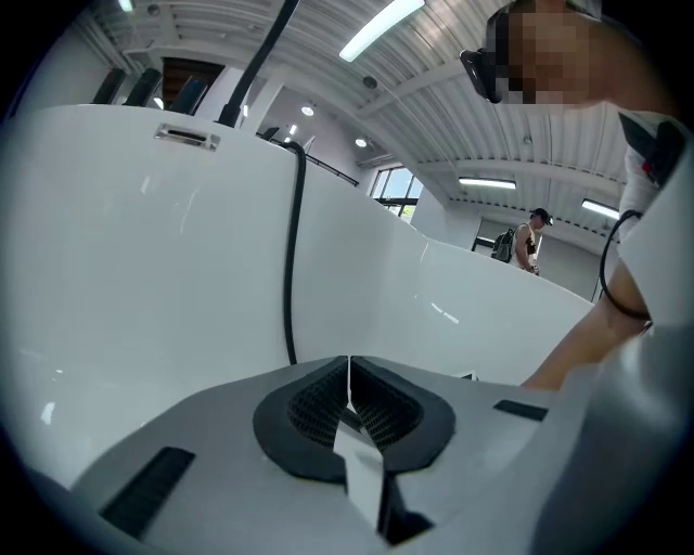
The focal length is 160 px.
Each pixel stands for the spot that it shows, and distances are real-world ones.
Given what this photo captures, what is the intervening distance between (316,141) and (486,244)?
20.924 ft

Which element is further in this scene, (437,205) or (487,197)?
(437,205)

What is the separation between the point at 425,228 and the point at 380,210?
541.5 cm

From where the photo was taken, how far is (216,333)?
26.5 centimetres

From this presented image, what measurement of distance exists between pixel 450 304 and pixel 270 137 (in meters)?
3.701

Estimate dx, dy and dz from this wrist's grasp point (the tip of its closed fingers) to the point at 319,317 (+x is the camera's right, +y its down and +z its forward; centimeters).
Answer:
(-8.5, 5.0, 30.1)

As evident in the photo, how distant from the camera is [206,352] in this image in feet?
0.840

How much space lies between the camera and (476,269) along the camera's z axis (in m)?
0.472

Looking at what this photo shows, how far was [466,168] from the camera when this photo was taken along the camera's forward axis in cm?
259.2

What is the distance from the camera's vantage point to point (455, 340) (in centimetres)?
50.3

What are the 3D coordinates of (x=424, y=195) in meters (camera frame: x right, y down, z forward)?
(2.583, -2.802, 4.996)

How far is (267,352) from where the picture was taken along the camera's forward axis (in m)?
0.346

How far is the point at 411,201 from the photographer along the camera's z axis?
16.768ft

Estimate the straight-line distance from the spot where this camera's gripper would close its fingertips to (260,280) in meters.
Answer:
0.267

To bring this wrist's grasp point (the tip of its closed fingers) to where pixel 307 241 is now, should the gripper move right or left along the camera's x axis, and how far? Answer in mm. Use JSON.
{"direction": "left", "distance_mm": 95}

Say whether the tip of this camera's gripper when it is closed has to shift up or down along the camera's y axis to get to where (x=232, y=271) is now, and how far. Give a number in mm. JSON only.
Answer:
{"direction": "up", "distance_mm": 64}

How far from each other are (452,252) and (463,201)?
17.301ft

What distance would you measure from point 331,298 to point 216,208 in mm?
314

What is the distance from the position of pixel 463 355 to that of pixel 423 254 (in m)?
0.401

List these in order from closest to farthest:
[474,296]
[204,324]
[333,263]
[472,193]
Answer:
[204,324] < [333,263] < [474,296] < [472,193]

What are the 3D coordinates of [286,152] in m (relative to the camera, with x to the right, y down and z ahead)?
(-0.113, -0.226, 0.243)

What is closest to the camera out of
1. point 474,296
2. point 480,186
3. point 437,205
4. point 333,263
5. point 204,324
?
point 204,324

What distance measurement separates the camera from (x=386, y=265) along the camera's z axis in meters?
0.504

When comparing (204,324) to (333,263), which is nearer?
(204,324)

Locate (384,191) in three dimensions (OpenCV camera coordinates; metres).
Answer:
(1.359, -3.324, 5.834)

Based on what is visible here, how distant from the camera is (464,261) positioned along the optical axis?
50.1 centimetres

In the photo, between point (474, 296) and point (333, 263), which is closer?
point (333, 263)
